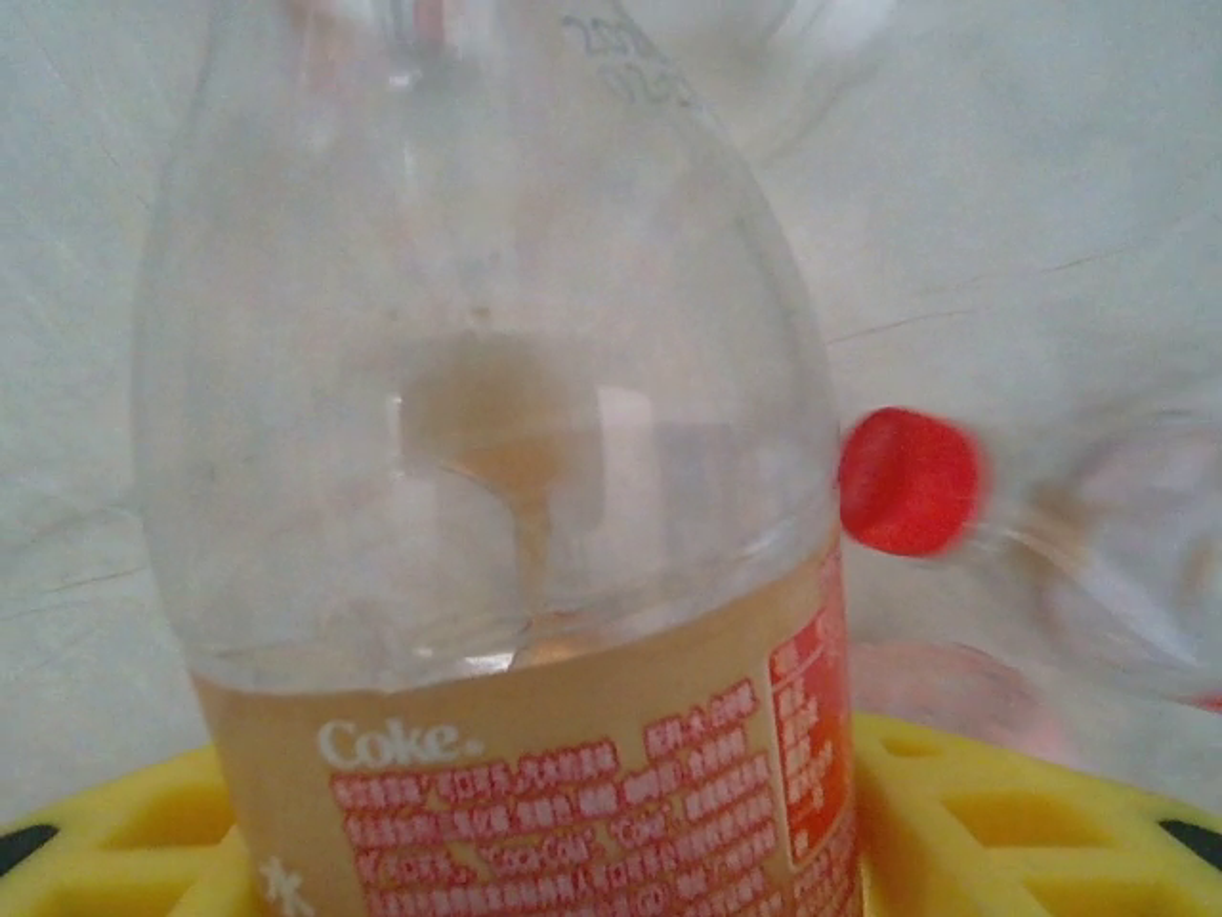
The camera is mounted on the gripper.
How far is the orange-tan Coke label from me, looking through this camera? Reply in plain English.
The estimated depth of the orange-tan Coke label from the camera is 5.2cm.

teleop here, will the red cap near (913, 472) fit between the pads at 6.3cm open? Answer yes or no.
Yes

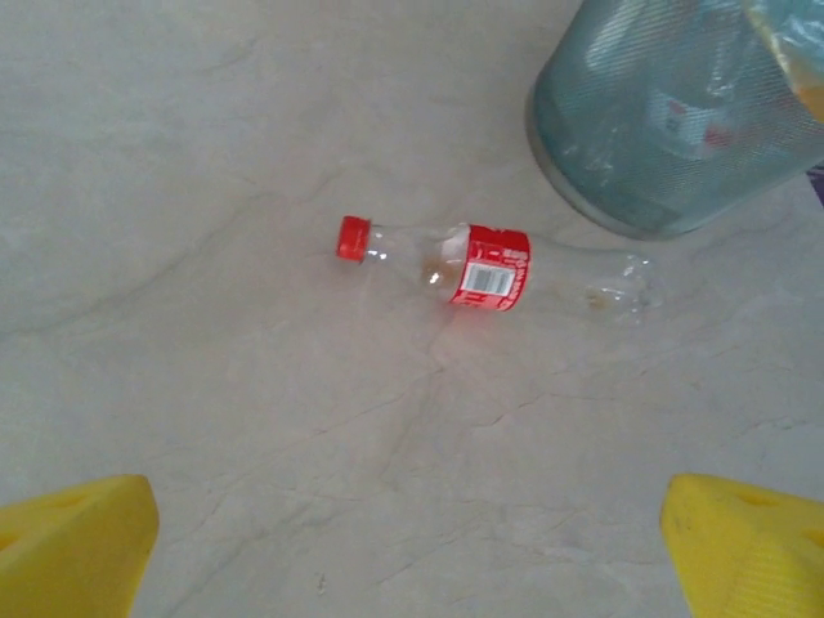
How far is the red label from me, looking through this camera? Reply in plain English.
The estimated depth of the red label from the camera is 33.7cm.

teleop here, will the red label fit between the pads at 6cm open? Answer yes or no.
Yes

